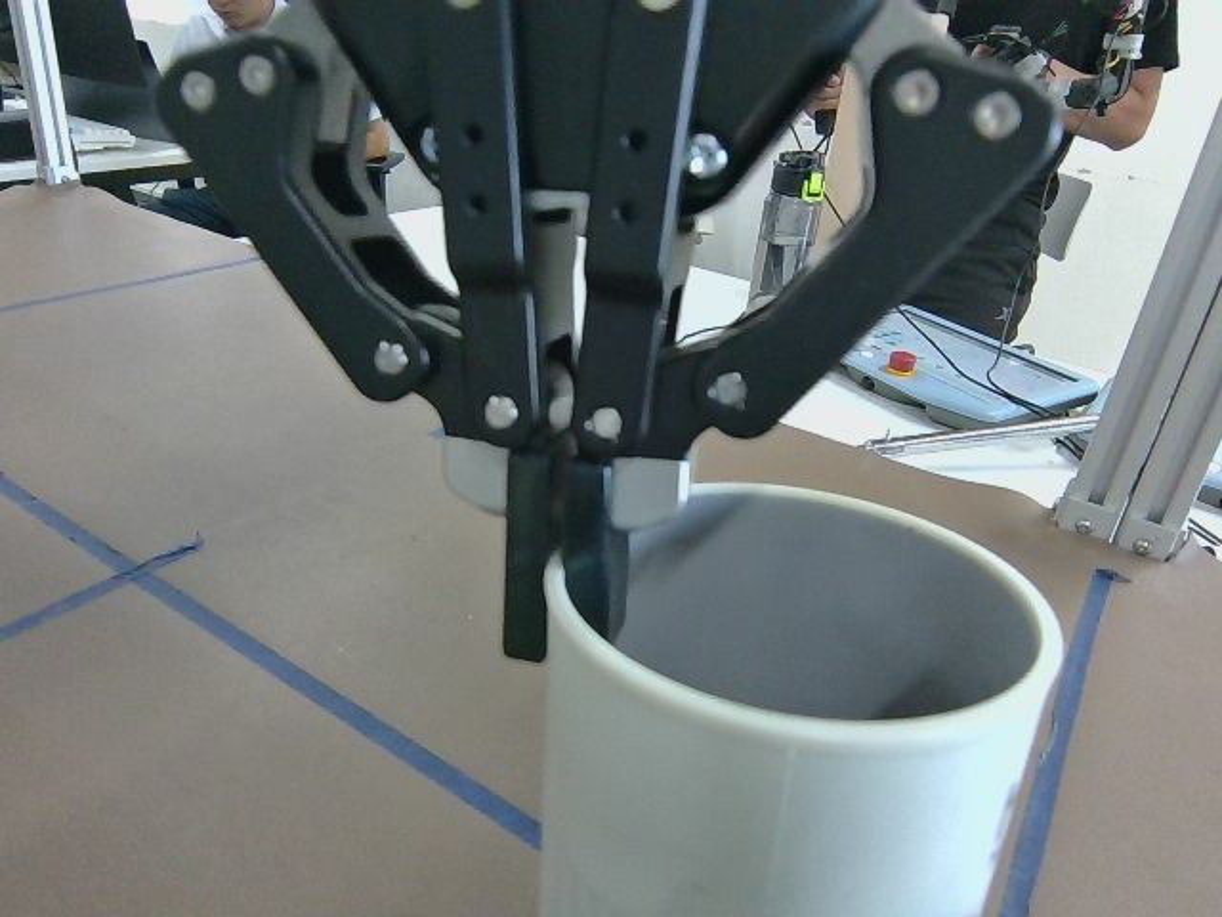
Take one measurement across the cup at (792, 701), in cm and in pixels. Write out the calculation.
Physical size ≈ 6.7 cm
Opposite edges: (548, 701), (1045, 701)
Apparent size = 1045 - 548 = 497 px
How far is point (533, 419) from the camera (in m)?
0.13
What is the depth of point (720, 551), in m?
0.17
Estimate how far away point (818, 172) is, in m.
1.03
